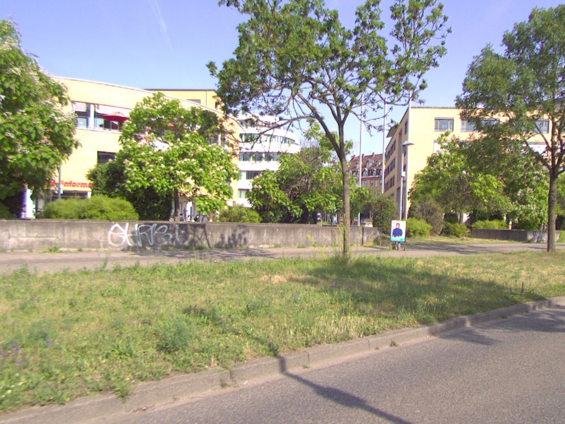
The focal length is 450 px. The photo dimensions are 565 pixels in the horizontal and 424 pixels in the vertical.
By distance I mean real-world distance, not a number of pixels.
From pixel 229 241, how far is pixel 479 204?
27.6 m

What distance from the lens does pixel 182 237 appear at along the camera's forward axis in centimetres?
1582

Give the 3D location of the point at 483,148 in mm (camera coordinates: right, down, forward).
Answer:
(9957, -3011, 22100)

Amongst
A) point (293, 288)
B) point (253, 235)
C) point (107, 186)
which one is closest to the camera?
point (293, 288)

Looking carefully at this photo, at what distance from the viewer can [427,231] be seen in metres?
31.0

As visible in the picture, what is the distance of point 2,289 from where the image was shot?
7333mm

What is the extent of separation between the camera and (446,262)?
1389 centimetres

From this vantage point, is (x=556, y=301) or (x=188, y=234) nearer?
(x=556, y=301)

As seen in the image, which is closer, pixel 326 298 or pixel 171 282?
pixel 326 298

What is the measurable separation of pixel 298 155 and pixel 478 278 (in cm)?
1632

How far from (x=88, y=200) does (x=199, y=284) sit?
1208cm

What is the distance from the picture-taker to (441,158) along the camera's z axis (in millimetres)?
35967

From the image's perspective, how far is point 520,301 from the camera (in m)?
8.43

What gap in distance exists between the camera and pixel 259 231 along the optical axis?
1768 cm

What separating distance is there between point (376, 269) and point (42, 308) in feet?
23.8

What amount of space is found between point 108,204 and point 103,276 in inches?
424

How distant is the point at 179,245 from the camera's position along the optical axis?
1575 cm

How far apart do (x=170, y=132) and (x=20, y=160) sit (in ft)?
24.2

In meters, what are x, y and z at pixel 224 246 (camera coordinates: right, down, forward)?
(-2.10, 1.22, 16.70)

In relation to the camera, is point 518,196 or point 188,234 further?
point 518,196

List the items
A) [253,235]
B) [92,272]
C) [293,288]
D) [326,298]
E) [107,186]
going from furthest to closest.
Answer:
[107,186] > [253,235] > [92,272] > [293,288] > [326,298]

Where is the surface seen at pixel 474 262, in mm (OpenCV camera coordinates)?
(6227, 1586, 14366)

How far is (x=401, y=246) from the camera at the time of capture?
20985 millimetres
